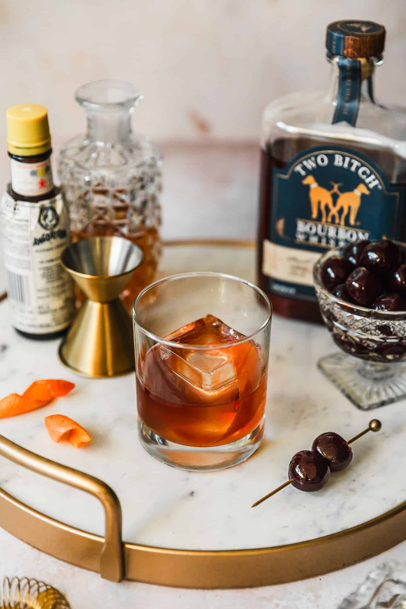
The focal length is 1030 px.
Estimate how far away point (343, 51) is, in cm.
67.1
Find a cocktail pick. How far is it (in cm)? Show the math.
Position in the image: (320, 461)
Endpoints: (252, 507), (380, 421)
Apparent size = sqrt((380 - 252)**2 + (507 - 421)**2) = 154 px
Physical size ~ 9.0 cm
Distance = focal length * physical size / apparent size = 1030 * 9.0 / 154 = 60.2 cm
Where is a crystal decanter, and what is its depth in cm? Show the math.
Position in the image: (115, 177)
Endpoints: (97, 82), (130, 307)
Apparent size = sqrt((130 - 97)**2 + (307 - 82)**2) = 227 px
Physical size ~ 16.3 cm
Distance = focal length * physical size / apparent size = 1030 * 16.3 / 227 = 74.0 cm
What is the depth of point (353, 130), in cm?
69.9
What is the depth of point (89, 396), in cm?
68.2
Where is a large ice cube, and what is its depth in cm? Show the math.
Position in the image: (212, 362)
Endpoints: (165, 338), (257, 383)
Apparent size = sqrt((257 - 165)**2 + (383 - 338)**2) = 102 px
Physical size ~ 6.0 cm
Distance = focal length * physical size / apparent size = 1030 * 6.0 / 102 = 60.6 cm
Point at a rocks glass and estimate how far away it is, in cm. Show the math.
Position in the image: (202, 369)
Endpoints: (200, 468), (202, 273)
Apparent size = sqrt((202 - 200)**2 + (468 - 273)**2) = 195 px
Physical size ~ 11.7 cm
Distance = focal length * physical size / apparent size = 1030 * 11.7 / 195 = 61.8 cm
